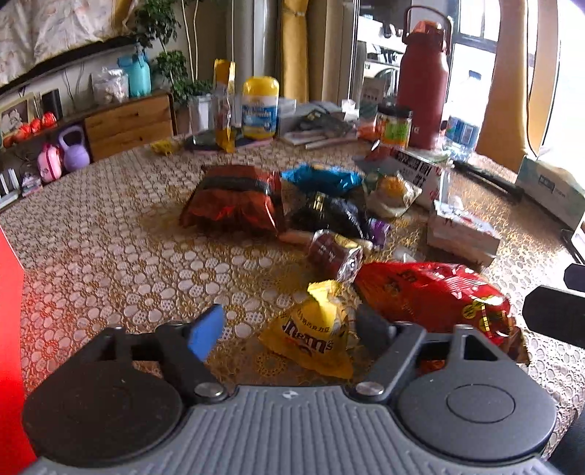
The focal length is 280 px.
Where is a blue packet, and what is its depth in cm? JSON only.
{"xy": [311, 178], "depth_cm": 27.9}
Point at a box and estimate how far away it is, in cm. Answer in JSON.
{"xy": [456, 231], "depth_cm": 21.1}
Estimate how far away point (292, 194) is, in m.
0.298
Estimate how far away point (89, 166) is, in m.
0.394
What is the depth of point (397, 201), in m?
0.265
